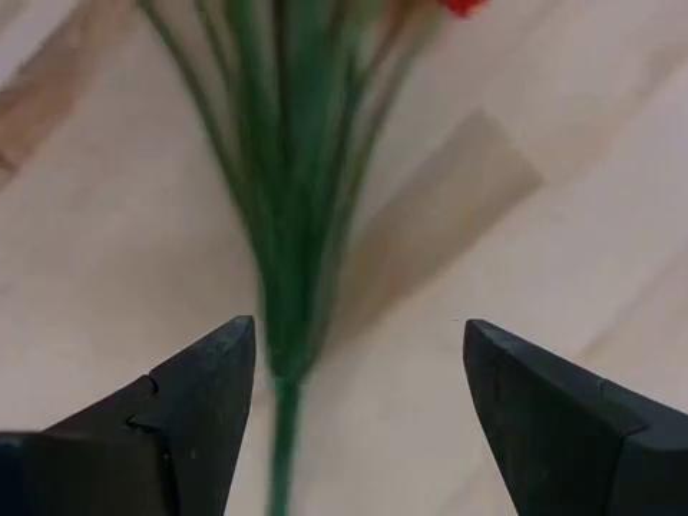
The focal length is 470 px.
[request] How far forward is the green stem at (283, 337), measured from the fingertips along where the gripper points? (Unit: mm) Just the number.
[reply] 21
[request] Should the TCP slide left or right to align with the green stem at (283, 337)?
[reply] left
